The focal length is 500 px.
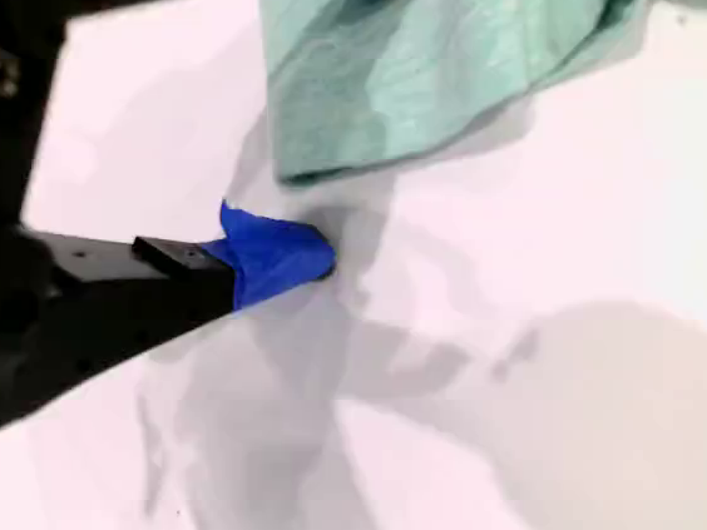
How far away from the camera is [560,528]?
7.0cm

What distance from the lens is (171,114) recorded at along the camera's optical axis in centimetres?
11.8

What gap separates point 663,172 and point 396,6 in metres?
0.05

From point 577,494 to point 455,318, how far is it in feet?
0.10

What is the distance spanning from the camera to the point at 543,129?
71mm

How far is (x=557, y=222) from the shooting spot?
0.07 metres

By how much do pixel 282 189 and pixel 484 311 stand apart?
0.05m

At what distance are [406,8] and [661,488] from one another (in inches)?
3.04

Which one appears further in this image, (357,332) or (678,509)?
(357,332)

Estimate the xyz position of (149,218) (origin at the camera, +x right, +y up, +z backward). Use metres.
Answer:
(-0.051, 0.012, -0.124)

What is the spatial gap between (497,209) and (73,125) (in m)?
0.13

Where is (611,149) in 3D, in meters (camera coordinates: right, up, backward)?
(0.034, 0.015, -0.066)

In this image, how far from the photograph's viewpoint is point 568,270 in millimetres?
69

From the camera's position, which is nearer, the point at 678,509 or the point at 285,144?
the point at 678,509

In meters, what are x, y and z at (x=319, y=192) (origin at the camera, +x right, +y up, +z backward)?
(-0.007, 0.014, -0.095)

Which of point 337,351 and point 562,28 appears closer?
point 562,28

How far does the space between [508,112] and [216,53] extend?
2.66 inches

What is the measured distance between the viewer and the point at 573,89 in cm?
6.9

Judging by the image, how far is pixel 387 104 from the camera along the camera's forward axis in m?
0.08

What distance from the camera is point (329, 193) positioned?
9.4cm

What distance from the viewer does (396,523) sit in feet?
0.28
